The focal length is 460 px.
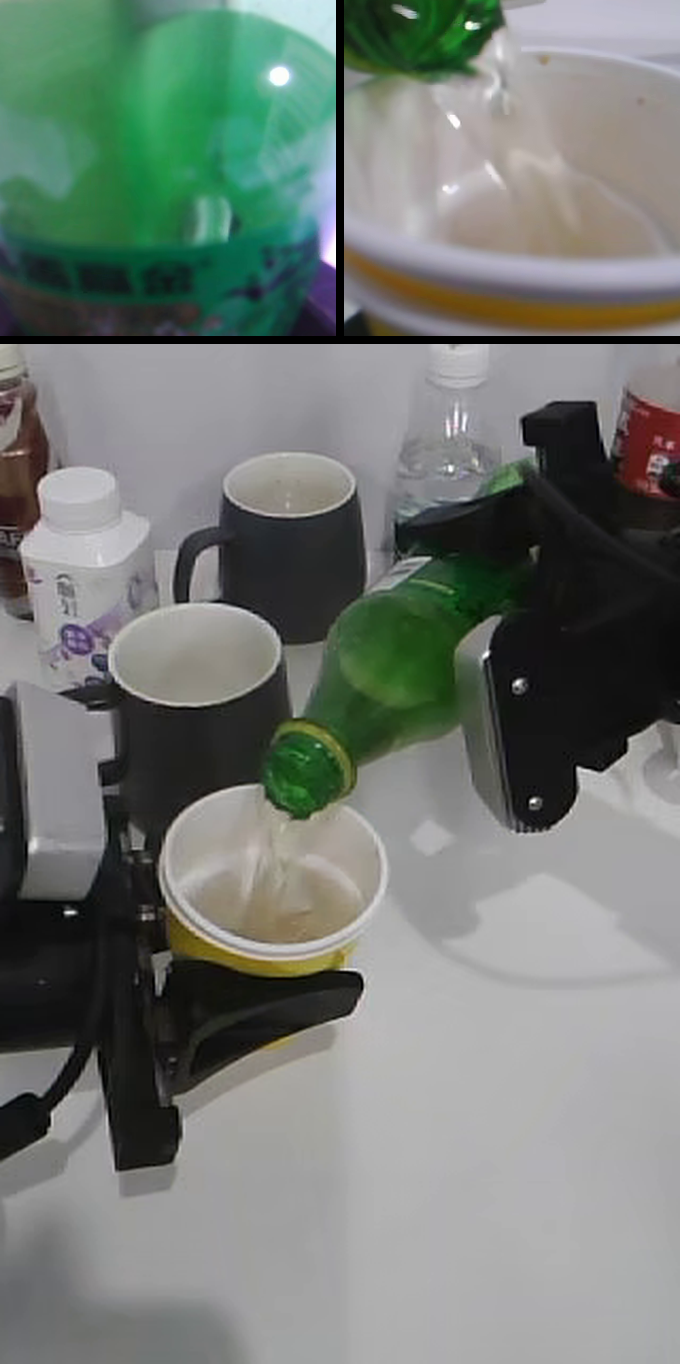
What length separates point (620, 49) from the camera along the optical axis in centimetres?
36.8

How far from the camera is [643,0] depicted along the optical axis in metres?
0.46

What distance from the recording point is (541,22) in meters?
0.43

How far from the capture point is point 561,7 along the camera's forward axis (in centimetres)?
46.4

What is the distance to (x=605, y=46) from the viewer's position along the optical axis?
37.6 centimetres

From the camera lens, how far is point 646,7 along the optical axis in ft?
1.46

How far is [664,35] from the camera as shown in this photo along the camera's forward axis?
38.7 centimetres
